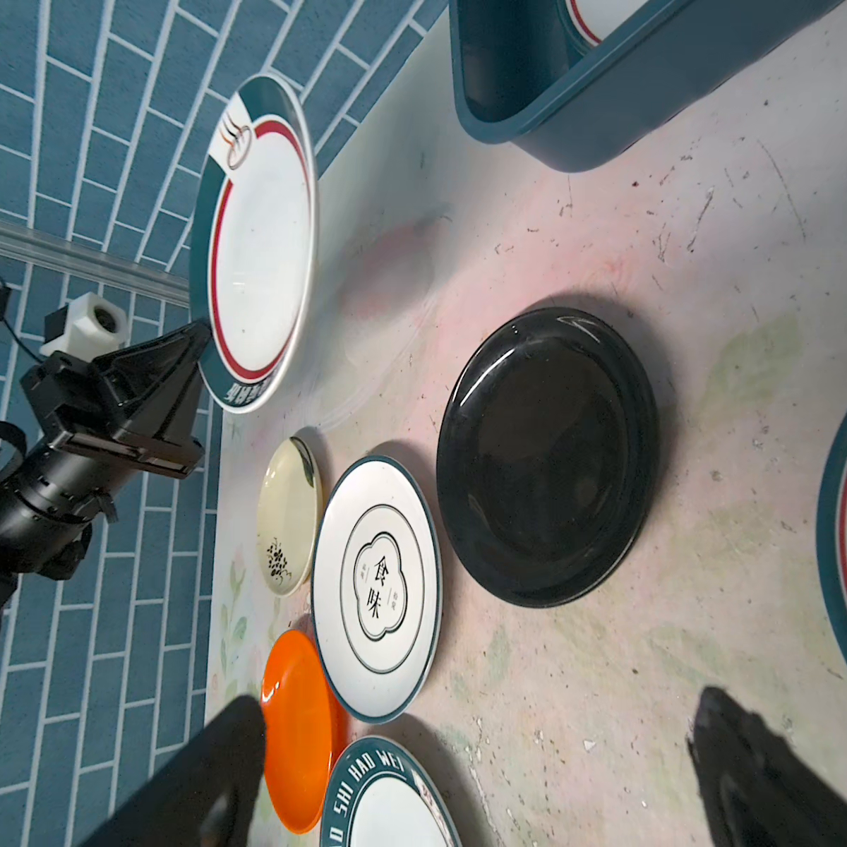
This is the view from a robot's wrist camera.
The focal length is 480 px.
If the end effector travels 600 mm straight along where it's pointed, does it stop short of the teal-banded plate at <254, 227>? no
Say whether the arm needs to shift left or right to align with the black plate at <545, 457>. right
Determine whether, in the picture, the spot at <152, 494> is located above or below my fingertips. The spot at <152, 494> appears above the fingertips in the picture.
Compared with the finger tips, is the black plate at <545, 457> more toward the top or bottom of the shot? The black plate at <545, 457> is closer to the top edge than the finger tips.
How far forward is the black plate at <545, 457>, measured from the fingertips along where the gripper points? Something like 173 mm.
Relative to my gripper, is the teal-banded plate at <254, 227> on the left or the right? Hmm, left.
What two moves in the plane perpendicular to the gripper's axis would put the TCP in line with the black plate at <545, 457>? The alignment correction needed for the black plate at <545, 457> in the end effector's frame is 46 mm right and 39 mm down.
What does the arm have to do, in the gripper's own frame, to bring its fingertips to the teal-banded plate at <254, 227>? Go 135 mm left, 65 mm up and 272 mm forward.
